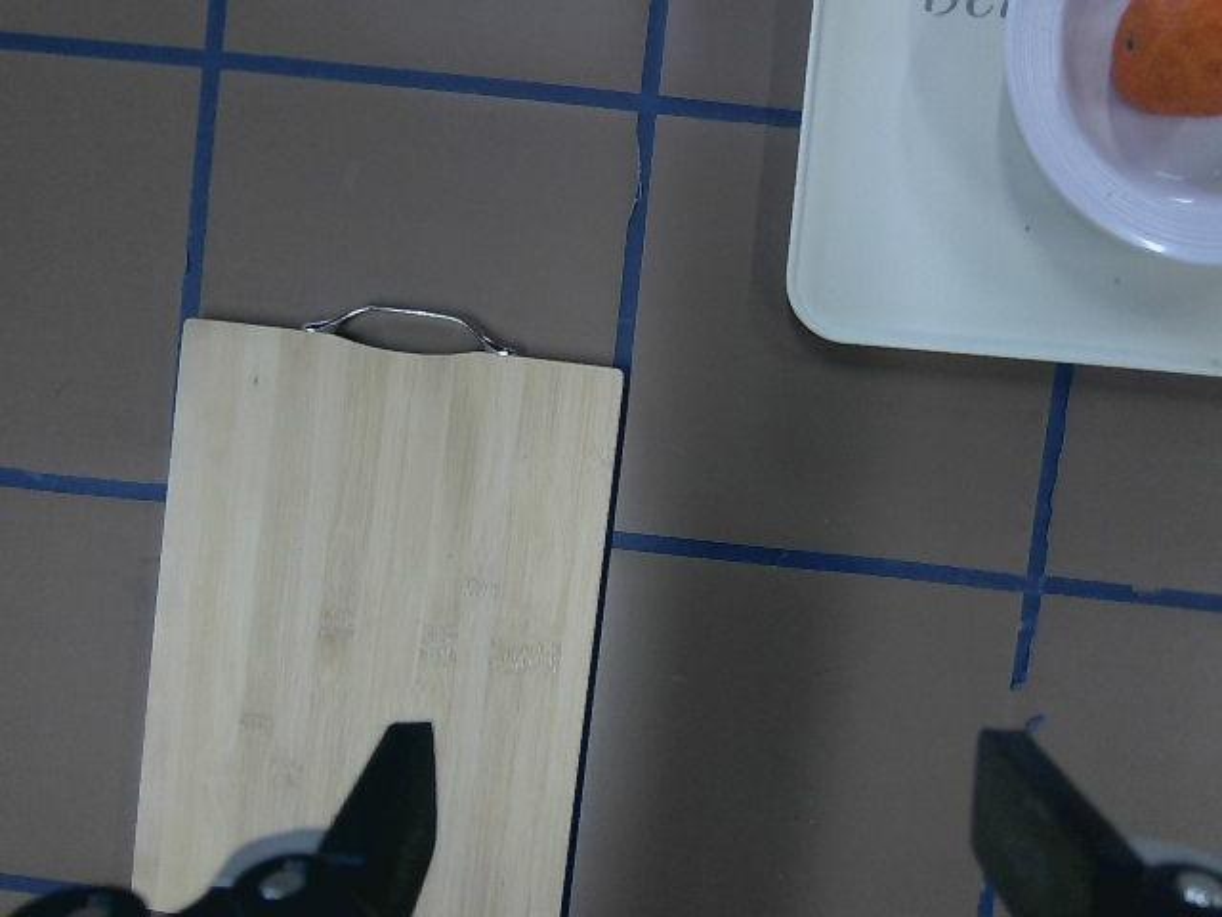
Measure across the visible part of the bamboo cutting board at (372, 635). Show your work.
Actual span ≈ 23.6 cm
Edges: (158, 612), (589, 659)
Span in pixels = √((589 − 158)² + (659 − 612)²) = 434 px
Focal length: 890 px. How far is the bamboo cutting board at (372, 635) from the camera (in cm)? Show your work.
Depth = focal length × actual span / span in pixels = 890 × 23.6 / 434 = 48.4 cm
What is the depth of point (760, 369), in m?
0.483
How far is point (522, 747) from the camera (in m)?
0.483
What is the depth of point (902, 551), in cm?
48.6
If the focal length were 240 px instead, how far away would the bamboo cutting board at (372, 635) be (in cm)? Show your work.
Depth = focal length × actual span / span in pixels = 240 × 23.6 / 434 = 13.1 cm
